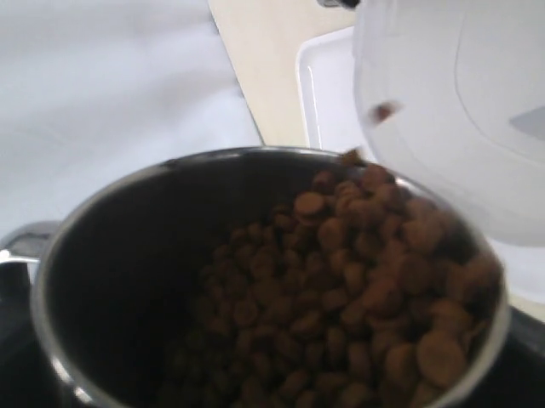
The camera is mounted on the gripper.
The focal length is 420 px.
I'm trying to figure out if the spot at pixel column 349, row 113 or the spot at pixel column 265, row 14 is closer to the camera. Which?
The spot at pixel column 349, row 113
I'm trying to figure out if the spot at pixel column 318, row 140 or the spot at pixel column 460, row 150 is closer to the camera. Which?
The spot at pixel column 460, row 150
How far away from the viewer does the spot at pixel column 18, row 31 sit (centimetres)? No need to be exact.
49 cm
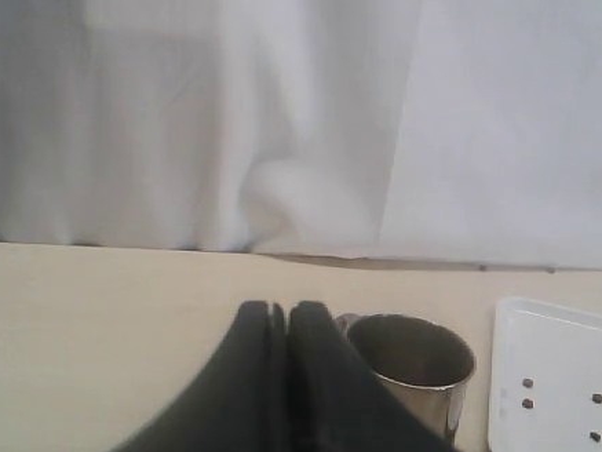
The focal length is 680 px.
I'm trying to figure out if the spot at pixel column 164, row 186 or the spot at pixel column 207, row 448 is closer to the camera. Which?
The spot at pixel column 207, row 448
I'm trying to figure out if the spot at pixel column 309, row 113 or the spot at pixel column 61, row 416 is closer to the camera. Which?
The spot at pixel column 61, row 416
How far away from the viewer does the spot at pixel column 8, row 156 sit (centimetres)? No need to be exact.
64 cm
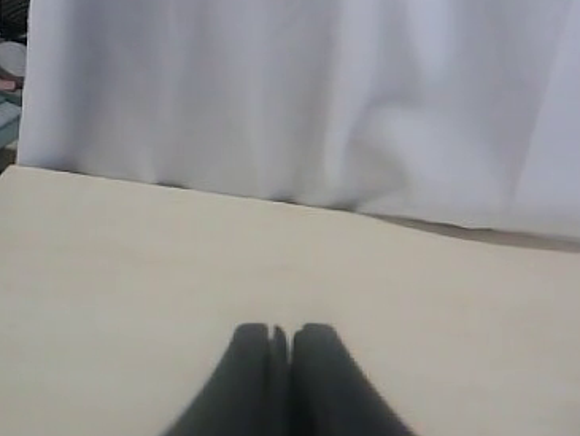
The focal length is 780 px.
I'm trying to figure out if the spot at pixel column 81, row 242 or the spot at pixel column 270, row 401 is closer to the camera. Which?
The spot at pixel column 270, row 401
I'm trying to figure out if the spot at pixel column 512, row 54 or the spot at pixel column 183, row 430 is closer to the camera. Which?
The spot at pixel column 183, row 430
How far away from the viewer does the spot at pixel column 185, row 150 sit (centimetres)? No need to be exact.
69 cm
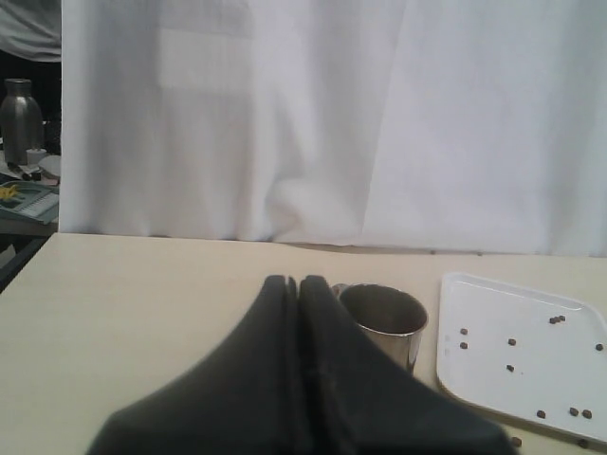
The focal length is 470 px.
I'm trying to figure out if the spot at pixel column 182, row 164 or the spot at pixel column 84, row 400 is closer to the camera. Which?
The spot at pixel column 84, row 400
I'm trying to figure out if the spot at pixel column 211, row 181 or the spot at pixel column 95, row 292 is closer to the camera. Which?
The spot at pixel column 95, row 292
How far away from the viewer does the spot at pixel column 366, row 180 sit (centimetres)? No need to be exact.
68 cm
